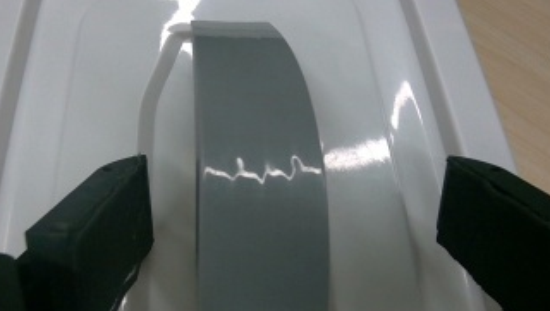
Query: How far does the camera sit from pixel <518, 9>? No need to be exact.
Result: 308 millimetres
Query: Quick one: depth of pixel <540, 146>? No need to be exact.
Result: 265 millimetres
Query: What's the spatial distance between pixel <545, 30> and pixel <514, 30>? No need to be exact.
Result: 25 millimetres
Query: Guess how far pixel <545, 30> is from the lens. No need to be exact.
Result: 302 millimetres
